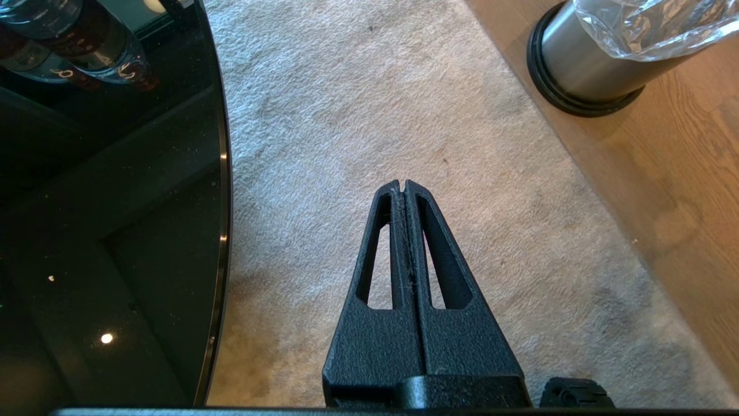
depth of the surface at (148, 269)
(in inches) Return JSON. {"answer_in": 8.7}
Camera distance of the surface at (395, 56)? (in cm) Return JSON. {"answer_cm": 70.6}
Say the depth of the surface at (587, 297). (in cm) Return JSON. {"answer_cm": 66.4}
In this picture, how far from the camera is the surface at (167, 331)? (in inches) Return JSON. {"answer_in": 8.6}
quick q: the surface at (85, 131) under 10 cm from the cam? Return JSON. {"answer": false}
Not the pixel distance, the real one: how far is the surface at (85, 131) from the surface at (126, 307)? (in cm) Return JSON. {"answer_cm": 11.0}
